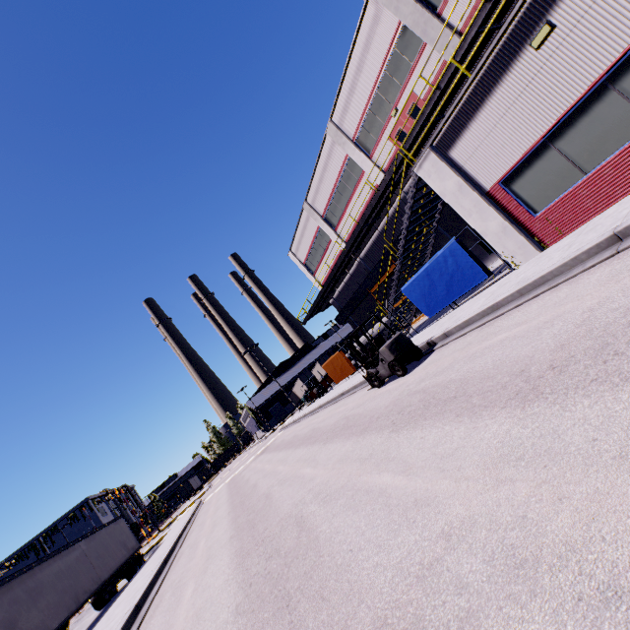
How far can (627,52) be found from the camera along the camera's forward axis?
6660 mm

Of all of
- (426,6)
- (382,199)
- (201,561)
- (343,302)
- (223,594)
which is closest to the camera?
(223,594)

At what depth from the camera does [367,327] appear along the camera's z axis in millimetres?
33812

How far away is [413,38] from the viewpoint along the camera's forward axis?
1645 centimetres

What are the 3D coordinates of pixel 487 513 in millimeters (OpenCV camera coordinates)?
(1432, 1644, 2611)

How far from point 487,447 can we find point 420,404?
10.2 feet

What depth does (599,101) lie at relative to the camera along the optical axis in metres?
7.37

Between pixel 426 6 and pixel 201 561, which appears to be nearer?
pixel 201 561

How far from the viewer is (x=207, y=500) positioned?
100ft

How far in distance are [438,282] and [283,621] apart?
12.2 m

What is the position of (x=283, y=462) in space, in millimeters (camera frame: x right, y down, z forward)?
(-1380, 6552, 14023)

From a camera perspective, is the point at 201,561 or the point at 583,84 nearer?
the point at 583,84

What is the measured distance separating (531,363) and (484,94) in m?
8.33

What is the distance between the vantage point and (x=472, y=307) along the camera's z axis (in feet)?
32.9

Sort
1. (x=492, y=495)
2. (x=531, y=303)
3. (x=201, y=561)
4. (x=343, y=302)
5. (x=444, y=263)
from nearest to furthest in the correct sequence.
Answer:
(x=492, y=495)
(x=531, y=303)
(x=201, y=561)
(x=444, y=263)
(x=343, y=302)

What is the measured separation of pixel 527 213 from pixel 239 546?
39.7 feet

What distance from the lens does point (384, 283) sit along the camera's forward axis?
91.3 feet

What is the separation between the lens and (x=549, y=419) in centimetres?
304

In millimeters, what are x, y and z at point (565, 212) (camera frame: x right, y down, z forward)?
(7065, -2901, 8883)

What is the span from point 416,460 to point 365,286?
79.8 feet

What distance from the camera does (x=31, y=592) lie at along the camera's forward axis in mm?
12594

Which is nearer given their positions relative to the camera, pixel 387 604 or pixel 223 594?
pixel 387 604

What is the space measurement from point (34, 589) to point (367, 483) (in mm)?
16853
